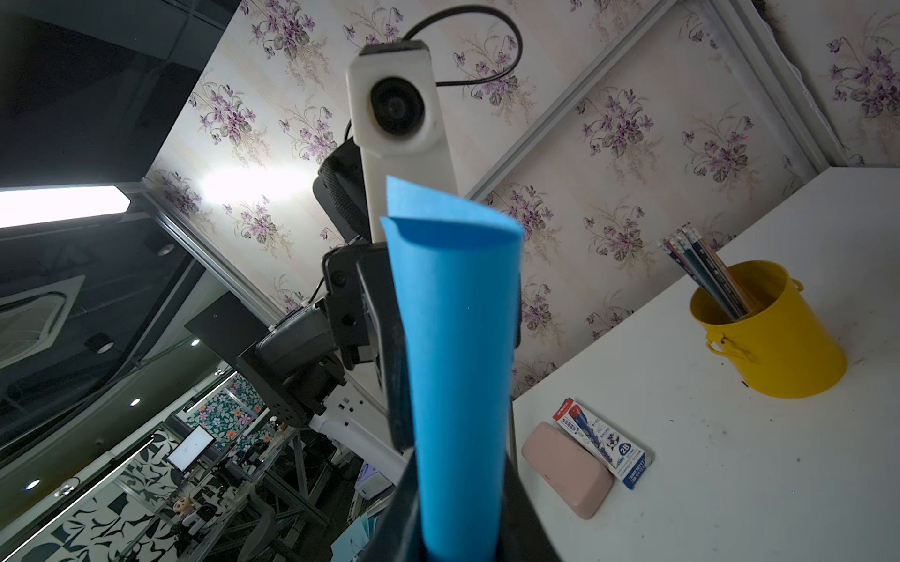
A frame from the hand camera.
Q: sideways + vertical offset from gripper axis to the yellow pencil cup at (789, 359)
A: right by 350 millimetres / down by 130 millimetres
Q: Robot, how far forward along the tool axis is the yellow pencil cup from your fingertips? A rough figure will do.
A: 200 millimetres
